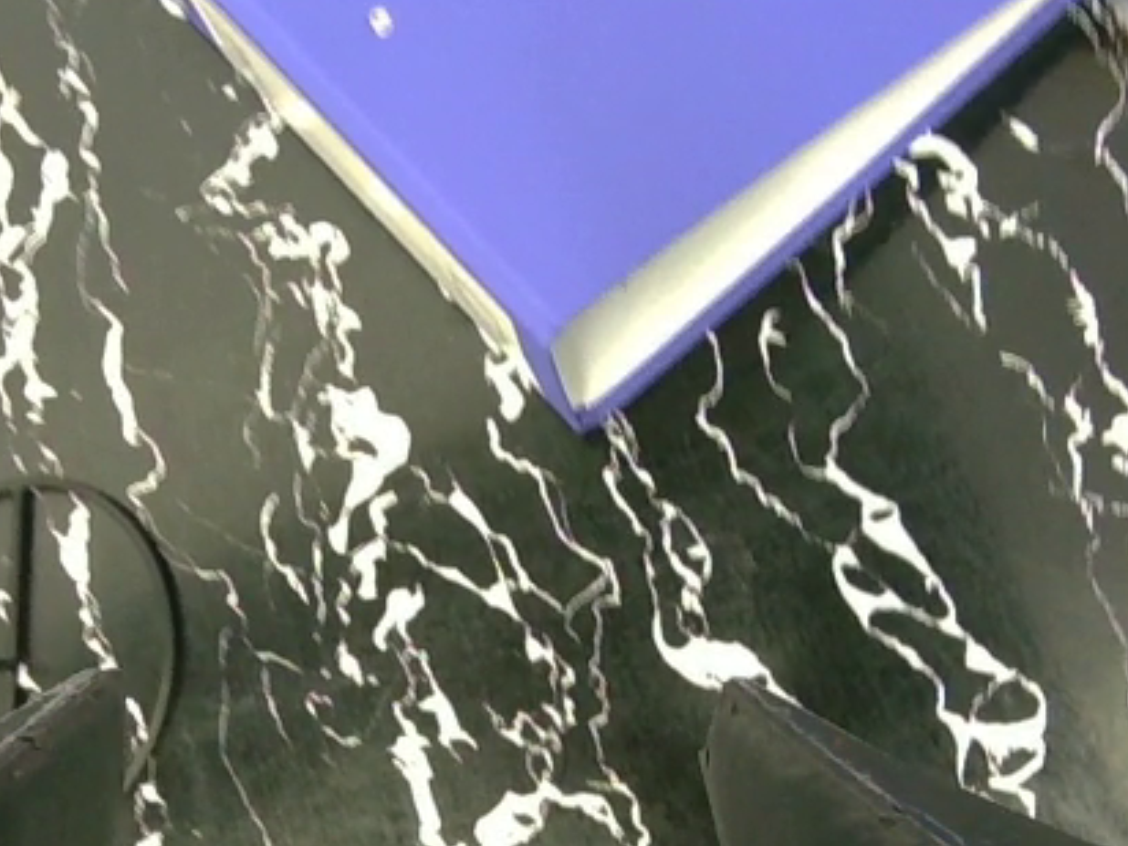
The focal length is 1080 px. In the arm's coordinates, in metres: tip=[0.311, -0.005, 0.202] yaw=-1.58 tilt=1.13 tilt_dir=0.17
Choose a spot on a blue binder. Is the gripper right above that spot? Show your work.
Blue binder: pixel (628, 58)
Where the gripper would land: (645, 759)
Gap right in the image ≈ 0.018 m
Gap up in the image ≈ 0.186 m
Image right, in the arm's axes = (cos(yaw), sin(yaw)) = (cos(-1.58), sin(-1.58)) = (-0.009, -1.000)
Image up, in the arm's axes = (-sin(yaw), cos(yaw)) = (1.000, -0.009)
Move = gap right × image right + gap up × image up = 0.018 × (-0.009, -1.000) + 0.186 × (1.000, -0.009) = (0.186, -0.020) m
Target = tip + move = (0.311, -0.005) + (0.186, -0.020) = (0.497, -0.025) m
Length of the move = √(0.186² + (-0.020)²) = 0.187 m
Lined up (within 0.02 m)? 0.187 ≥ 0.02, so no
